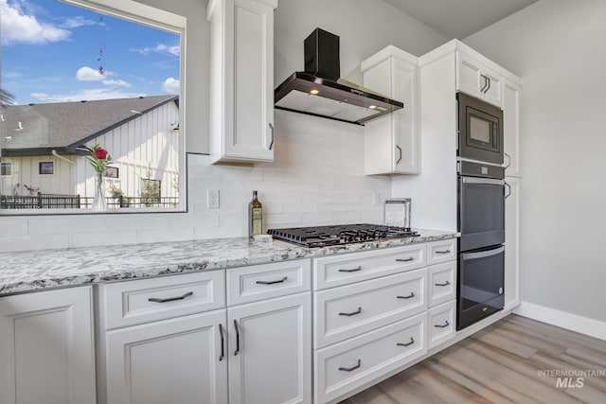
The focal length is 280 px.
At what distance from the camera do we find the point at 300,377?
4.52ft

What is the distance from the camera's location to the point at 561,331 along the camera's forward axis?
7.97 feet

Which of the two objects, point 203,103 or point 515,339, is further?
point 515,339

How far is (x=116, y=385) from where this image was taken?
3.20 feet

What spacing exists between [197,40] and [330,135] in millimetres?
1156

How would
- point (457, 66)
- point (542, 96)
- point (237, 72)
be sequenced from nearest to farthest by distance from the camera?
point (237, 72), point (457, 66), point (542, 96)

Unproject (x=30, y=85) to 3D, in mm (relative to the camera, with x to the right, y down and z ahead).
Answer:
(-1390, -595, 1423)

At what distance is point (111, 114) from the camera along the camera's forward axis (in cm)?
160

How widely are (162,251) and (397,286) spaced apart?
4.45ft

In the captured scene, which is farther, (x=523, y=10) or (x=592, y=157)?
(x=523, y=10)

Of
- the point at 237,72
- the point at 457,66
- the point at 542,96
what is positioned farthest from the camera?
the point at 542,96

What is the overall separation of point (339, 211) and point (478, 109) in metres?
1.41

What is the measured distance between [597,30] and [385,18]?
1.74 meters

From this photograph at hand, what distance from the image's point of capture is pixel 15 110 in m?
1.41

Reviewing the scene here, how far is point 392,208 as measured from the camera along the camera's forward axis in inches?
102

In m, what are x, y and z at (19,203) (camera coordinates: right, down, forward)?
(-1.41, 0.01, 1.39)

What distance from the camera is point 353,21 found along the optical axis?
8.12 ft

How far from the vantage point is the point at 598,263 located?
2314 mm

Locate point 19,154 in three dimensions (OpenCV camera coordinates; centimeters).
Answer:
(-143, -24, 140)

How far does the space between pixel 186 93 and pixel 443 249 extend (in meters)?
2.04

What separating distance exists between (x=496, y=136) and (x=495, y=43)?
133 cm

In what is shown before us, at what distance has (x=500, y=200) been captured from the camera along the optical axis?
248 cm
